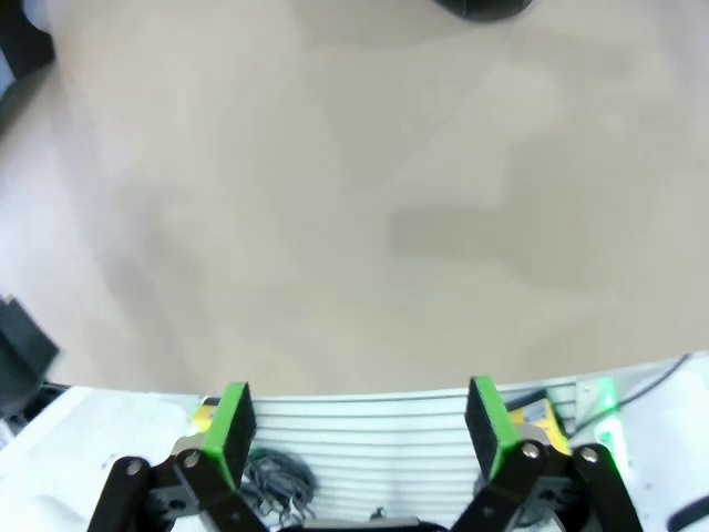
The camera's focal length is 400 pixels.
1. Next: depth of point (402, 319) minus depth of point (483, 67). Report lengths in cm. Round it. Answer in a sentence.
Relative to point (483, 67), point (402, 319) is further back by 9 cm.
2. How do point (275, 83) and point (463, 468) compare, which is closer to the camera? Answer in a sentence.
The nearer to the camera, of point (275, 83) and point (463, 468), is point (275, 83).
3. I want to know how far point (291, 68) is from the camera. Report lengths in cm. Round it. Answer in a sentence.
The estimated depth of point (291, 68) from the camera is 25 cm.
